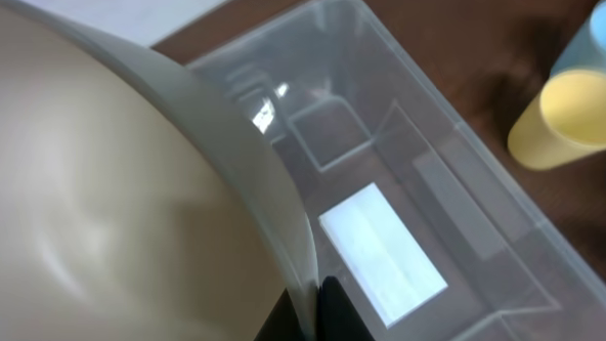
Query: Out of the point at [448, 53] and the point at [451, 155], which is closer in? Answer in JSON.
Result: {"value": "point at [451, 155]"}
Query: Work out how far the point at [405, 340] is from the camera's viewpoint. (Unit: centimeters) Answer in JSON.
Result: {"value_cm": 29.8}
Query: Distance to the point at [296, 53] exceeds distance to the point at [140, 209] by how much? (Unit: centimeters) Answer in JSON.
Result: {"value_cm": 14.4}
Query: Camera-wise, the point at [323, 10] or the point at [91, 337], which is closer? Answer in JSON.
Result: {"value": "point at [91, 337]"}
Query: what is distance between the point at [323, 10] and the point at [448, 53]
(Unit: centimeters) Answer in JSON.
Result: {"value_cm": 20.3}
